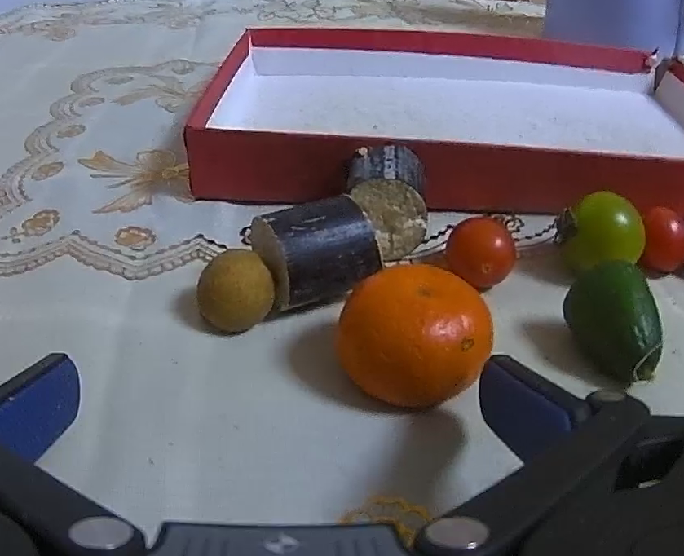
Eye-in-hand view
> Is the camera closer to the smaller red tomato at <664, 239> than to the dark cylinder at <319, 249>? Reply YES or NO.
NO.
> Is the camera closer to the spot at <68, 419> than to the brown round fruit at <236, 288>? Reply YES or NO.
YES.
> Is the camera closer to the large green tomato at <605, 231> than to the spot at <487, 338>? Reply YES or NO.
NO.
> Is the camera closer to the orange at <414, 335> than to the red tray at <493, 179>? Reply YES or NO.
YES.
